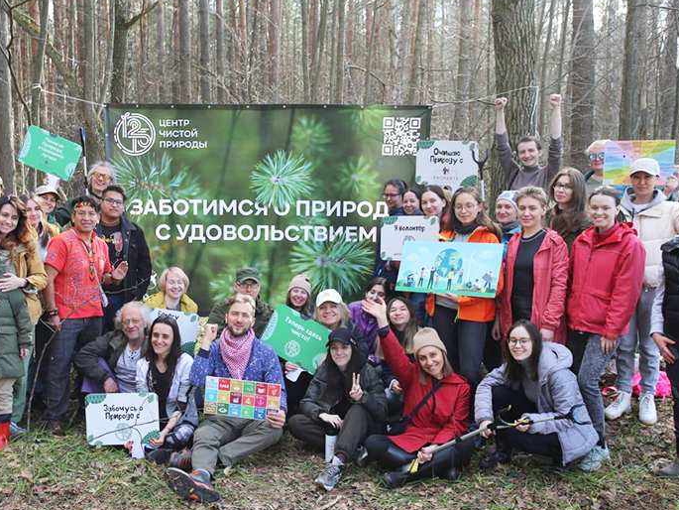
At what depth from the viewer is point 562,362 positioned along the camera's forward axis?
186 inches

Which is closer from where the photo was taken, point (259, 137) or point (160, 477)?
point (160, 477)

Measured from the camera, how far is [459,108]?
18.2m

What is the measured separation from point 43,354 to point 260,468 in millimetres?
1934

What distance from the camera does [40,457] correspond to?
15.7ft

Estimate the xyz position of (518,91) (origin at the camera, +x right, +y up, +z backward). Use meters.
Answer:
(1.88, 1.71, -7.51)

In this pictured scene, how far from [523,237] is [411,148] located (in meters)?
2.40

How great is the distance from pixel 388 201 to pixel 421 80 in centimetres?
1436

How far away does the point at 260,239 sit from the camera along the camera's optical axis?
23.6ft

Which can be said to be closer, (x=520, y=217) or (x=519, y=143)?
(x=520, y=217)

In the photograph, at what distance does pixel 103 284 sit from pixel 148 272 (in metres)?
0.43

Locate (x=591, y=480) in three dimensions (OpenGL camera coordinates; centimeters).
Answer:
(167, -151, -468)

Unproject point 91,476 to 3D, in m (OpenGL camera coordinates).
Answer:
(-1.71, -1.53, -4.60)

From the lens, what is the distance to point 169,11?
21.0m

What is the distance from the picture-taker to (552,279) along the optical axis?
491 cm

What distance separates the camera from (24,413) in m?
5.41

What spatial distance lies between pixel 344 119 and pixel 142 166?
2153mm

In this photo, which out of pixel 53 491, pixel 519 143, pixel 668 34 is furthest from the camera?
pixel 668 34

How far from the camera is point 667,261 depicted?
459 centimetres

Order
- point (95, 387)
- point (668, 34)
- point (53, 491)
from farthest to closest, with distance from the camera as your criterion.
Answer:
1. point (668, 34)
2. point (95, 387)
3. point (53, 491)

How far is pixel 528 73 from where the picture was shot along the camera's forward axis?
25.0 feet

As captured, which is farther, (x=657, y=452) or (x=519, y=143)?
(x=519, y=143)

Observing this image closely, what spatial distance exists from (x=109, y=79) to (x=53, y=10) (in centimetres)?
632
